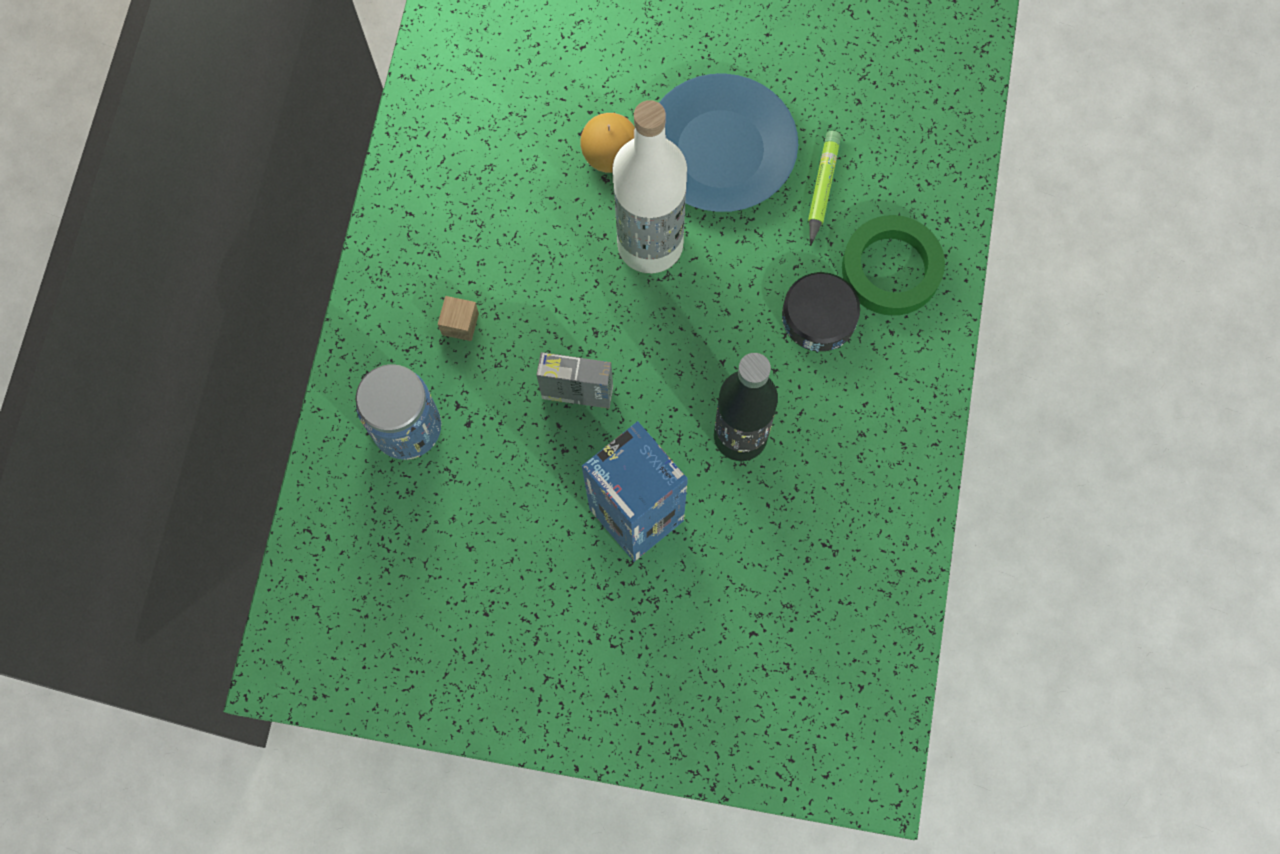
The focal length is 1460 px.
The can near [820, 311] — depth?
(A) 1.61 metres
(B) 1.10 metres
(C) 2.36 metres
(A)
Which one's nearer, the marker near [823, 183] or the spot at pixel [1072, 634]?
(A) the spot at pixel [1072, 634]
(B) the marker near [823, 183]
(B)
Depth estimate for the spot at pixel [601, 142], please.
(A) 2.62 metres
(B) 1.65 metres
(B)
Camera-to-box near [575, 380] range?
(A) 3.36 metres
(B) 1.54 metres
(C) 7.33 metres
(B)
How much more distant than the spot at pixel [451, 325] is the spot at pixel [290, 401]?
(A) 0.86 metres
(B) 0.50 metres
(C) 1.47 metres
(B)
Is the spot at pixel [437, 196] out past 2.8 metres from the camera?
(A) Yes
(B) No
(B)
